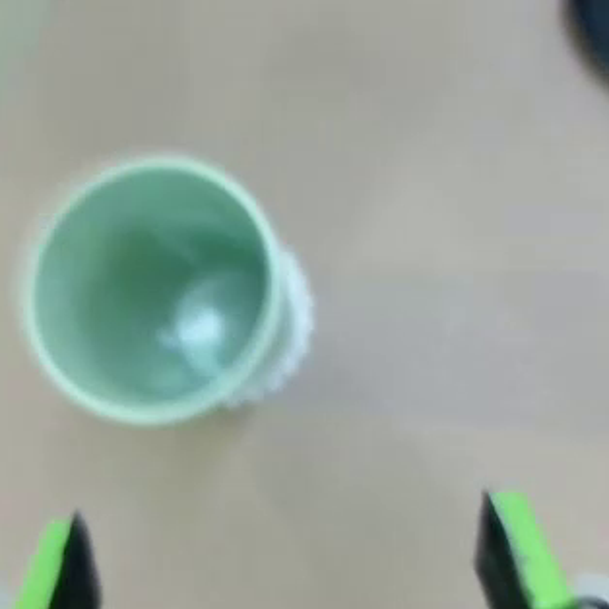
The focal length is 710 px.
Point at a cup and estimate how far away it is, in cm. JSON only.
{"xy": [167, 299], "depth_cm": 36.7}
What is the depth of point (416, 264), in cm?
36.5
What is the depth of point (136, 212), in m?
0.260
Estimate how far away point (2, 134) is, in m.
0.422
